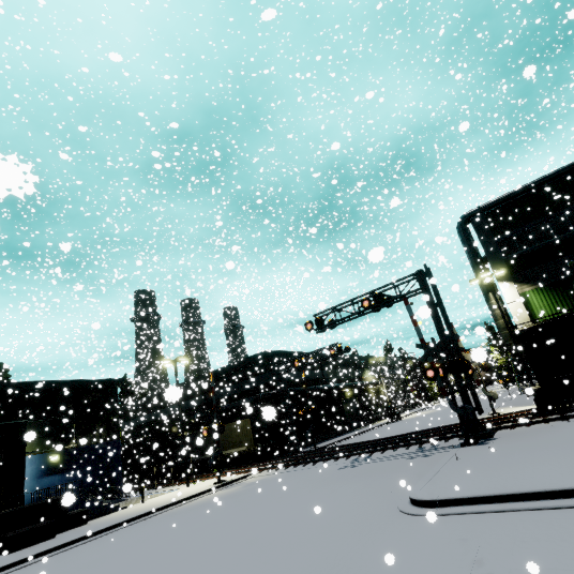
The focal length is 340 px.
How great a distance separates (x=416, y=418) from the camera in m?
44.4

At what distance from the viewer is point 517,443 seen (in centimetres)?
1264

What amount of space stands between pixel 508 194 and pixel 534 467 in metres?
24.4

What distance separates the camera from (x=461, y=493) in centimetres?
841

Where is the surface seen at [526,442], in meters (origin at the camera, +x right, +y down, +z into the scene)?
(9.32, 6.09, 12.46)

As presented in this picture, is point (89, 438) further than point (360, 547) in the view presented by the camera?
Yes

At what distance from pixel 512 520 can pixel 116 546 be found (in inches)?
563

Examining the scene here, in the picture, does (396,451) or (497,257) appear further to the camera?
(497,257)

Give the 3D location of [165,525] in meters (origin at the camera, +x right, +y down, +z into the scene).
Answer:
(-5.40, 10.76, 15.10)

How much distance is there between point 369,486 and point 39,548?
1515cm

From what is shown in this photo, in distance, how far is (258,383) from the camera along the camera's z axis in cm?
3791

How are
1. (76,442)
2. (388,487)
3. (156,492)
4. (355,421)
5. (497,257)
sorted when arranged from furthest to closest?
(355,421) → (76,442) → (156,492) → (497,257) → (388,487)

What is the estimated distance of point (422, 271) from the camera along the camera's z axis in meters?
18.9

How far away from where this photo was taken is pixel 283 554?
8135mm

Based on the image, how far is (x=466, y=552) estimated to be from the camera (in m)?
5.94

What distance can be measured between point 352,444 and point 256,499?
1406 centimetres

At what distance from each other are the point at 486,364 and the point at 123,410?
4976 cm

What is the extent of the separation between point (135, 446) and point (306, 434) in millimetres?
21756

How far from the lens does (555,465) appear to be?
884 centimetres

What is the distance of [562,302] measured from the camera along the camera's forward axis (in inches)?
901

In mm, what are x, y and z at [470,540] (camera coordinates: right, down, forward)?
(3681, 5080, 6359)

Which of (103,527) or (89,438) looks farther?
(89,438)

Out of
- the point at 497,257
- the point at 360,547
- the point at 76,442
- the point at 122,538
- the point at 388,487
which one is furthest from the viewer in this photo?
the point at 76,442
